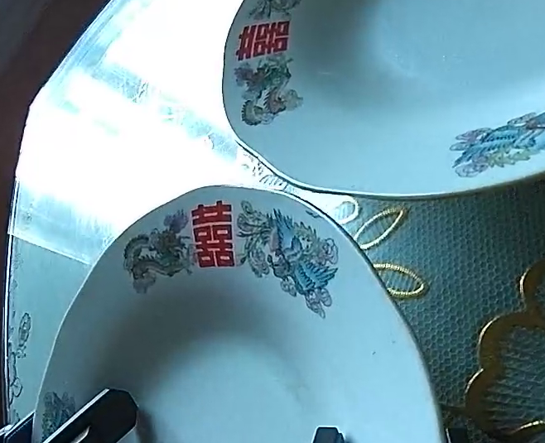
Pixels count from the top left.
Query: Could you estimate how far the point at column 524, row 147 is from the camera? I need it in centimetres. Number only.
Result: 10.1
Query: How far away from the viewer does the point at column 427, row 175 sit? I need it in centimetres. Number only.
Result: 11.5
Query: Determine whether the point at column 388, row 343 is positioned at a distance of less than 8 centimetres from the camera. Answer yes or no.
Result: no
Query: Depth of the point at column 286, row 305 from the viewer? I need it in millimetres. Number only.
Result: 148
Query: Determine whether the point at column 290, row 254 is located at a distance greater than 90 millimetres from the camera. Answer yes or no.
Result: yes
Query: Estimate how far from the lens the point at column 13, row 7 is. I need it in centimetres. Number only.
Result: 103.7
